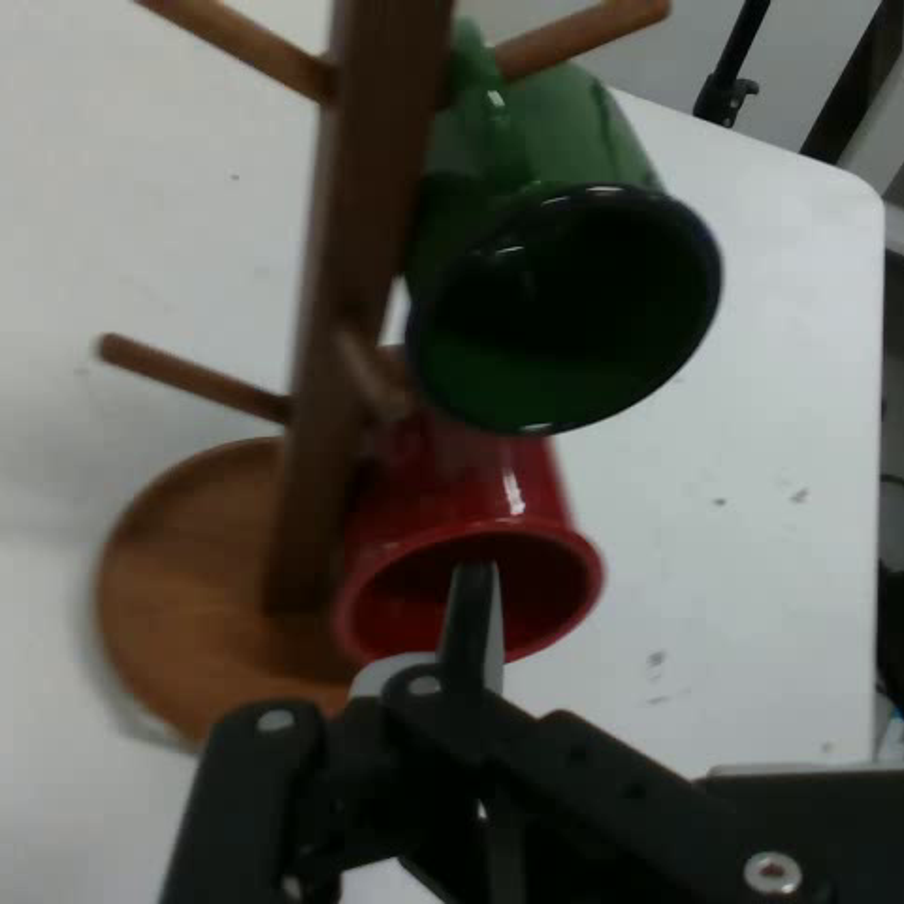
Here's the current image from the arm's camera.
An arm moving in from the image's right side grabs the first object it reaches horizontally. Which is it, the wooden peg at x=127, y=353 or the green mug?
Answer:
the green mug
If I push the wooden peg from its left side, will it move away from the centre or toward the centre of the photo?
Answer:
toward the centre
